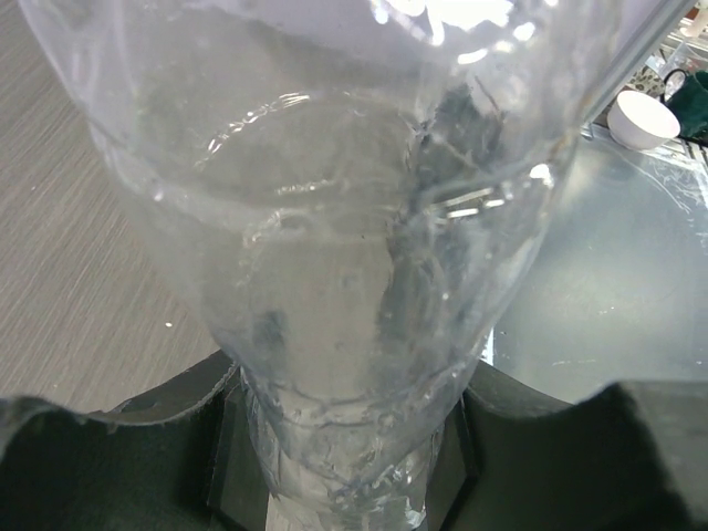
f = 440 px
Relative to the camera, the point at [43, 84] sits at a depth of 50.3 centimeters.
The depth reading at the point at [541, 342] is 48.2 centimeters.
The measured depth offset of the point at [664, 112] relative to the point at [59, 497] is 69.3 centimeters.
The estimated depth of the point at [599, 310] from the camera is 52.7 centimeters.
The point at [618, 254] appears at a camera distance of 59.1 centimeters.
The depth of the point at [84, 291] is 39.0 centimeters.
